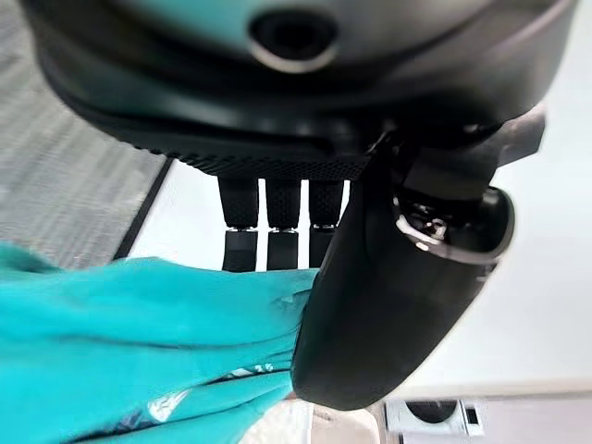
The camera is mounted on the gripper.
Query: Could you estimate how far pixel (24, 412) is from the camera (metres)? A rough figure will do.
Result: 0.10 metres
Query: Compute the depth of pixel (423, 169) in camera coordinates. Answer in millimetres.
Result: 55 millimetres
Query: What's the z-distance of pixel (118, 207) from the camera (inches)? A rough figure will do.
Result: 28 inches
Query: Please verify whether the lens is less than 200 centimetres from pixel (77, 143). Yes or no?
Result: yes
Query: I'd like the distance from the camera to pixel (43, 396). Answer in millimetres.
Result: 103 millimetres
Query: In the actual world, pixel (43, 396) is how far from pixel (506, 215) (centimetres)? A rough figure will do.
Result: 16 centimetres
